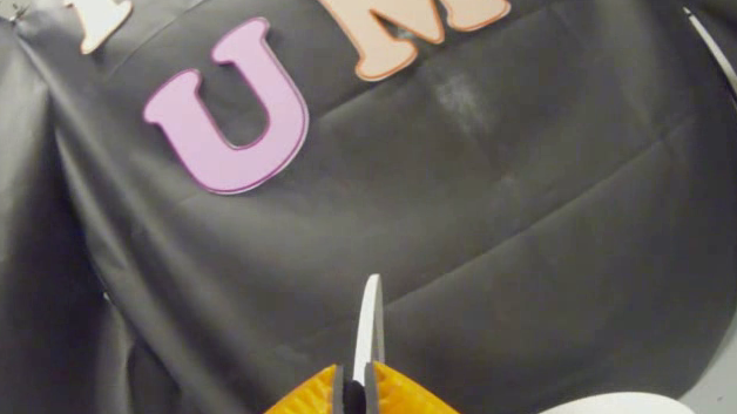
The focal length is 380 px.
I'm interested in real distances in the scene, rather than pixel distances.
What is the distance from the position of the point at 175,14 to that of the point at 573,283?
39.37 inches

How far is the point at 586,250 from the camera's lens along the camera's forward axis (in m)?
0.519

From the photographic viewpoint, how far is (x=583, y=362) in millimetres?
513

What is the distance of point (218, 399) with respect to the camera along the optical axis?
0.551 meters

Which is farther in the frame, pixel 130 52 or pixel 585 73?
pixel 130 52

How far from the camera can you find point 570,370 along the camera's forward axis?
0.515 meters

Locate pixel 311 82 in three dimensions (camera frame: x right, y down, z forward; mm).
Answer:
(-97, -243, 608)

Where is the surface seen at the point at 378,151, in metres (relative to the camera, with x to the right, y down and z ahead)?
(0.015, -0.097, 0.574)

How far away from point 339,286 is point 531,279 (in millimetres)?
296

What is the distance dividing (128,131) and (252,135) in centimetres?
31.6

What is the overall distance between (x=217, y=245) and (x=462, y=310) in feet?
1.378

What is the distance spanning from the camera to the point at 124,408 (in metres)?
0.384

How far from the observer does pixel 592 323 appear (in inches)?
20.39

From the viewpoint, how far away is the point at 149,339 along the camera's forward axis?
550 millimetres

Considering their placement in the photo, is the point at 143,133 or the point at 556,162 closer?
the point at 556,162

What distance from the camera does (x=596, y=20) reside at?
1.679 feet
